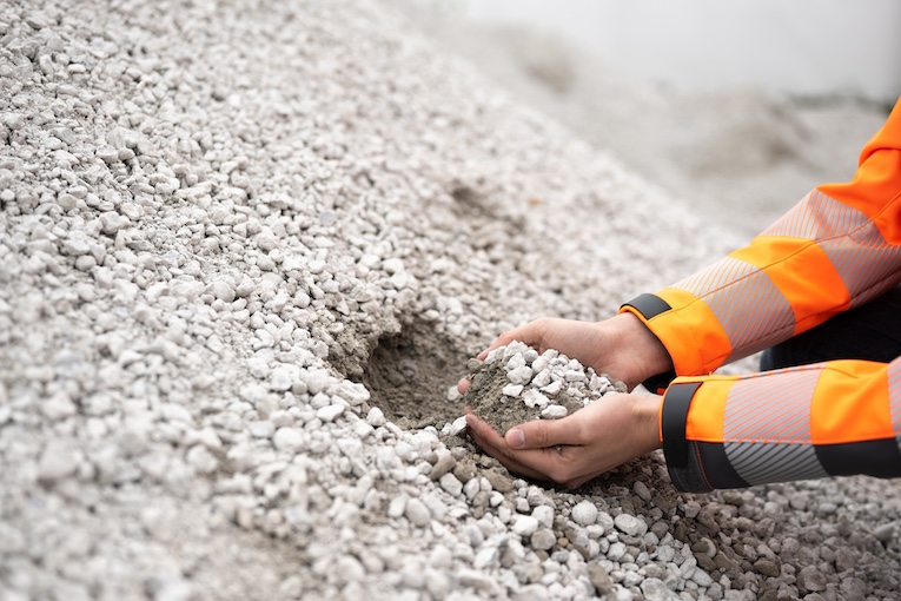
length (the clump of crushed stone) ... 13.4 centimetres
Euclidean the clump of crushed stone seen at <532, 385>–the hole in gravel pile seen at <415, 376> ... 14.8 centimetres
